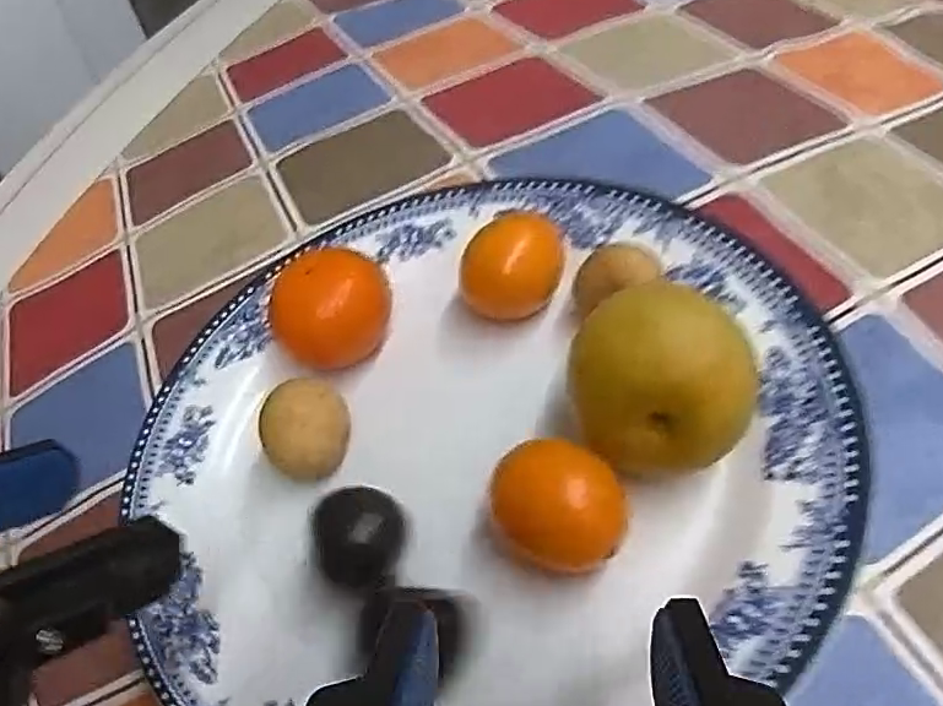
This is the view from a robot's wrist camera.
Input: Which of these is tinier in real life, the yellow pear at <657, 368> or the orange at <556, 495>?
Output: orange
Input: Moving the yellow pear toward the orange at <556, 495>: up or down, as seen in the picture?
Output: down
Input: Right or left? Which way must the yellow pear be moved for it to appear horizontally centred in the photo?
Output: left
